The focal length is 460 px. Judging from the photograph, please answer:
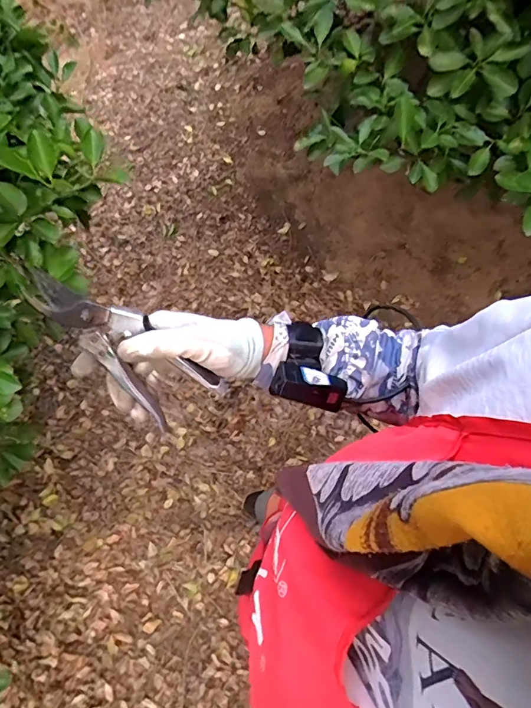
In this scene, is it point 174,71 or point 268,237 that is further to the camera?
point 174,71

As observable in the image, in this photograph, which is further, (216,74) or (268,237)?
(216,74)

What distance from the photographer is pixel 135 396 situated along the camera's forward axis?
0.425 m

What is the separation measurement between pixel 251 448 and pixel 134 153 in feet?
4.335

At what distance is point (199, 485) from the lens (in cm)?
140.6

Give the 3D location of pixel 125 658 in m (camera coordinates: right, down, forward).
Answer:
(-0.356, 0.776, 1.180)

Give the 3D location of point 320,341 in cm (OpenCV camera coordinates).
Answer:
(5.4, -1.2, 45.0)

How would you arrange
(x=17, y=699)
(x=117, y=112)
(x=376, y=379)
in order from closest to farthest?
(x=376, y=379)
(x=17, y=699)
(x=117, y=112)

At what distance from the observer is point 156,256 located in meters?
1.766

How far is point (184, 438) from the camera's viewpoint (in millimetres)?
1468

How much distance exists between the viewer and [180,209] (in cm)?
183.6

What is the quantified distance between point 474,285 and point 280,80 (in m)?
1.220

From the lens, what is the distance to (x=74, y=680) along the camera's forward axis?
114.2 cm

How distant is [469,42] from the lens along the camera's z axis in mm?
547

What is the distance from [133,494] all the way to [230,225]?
3.394 feet

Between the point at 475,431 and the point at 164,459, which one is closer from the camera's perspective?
the point at 475,431

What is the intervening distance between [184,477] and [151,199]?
1.115 m

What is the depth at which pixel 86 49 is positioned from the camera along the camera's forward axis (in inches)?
84.61

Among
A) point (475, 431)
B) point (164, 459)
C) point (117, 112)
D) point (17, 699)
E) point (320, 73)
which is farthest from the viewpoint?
point (117, 112)

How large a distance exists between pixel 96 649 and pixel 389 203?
63.26 inches

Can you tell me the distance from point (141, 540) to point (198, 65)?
6.577 ft

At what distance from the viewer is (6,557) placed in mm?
1240

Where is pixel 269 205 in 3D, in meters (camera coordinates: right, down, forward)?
(0.015, -0.572, 1.779)
